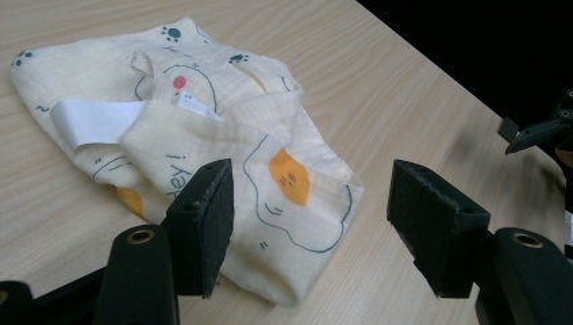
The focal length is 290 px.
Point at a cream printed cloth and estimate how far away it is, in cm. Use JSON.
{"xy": [156, 102], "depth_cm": 16.5}
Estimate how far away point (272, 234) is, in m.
0.146
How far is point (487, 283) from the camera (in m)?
0.067
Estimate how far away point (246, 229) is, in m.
0.143
